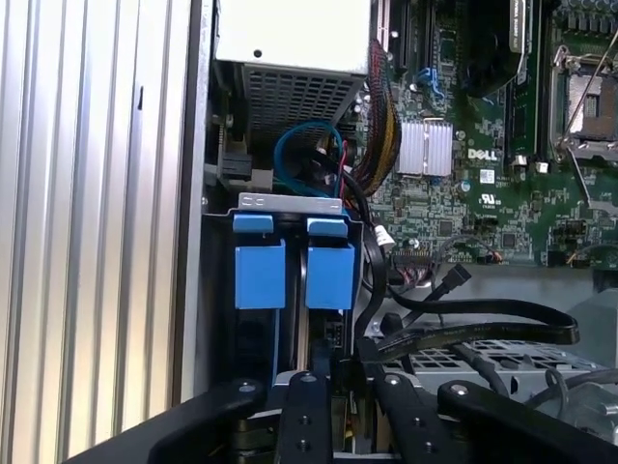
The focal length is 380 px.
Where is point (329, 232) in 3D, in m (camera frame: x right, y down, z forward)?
(0.008, -0.002, 0.161)

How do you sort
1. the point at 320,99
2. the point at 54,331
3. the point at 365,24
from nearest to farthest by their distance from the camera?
the point at 365,24, the point at 320,99, the point at 54,331

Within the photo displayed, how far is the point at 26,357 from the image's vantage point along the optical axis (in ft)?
0.95

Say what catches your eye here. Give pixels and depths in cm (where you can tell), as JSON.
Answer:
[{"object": "black cable", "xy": [463, 306]}, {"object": "disk", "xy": [328, 275], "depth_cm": 16.3}]

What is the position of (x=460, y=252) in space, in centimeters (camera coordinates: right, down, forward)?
(12.5, 1.4, 31.6)

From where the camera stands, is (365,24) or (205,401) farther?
(365,24)

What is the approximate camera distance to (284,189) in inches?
8.84

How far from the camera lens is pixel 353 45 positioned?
0.16m

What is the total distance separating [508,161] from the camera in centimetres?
31.9

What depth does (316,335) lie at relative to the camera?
0.17 m

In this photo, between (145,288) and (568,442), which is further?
(145,288)

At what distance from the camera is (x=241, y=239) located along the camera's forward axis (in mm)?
158

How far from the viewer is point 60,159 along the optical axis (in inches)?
11.57

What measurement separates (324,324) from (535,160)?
24.8cm

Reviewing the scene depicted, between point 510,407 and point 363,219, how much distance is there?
0.14 metres

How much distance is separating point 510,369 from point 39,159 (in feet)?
1.21

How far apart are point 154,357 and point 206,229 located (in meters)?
0.20

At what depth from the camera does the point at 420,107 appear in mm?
310
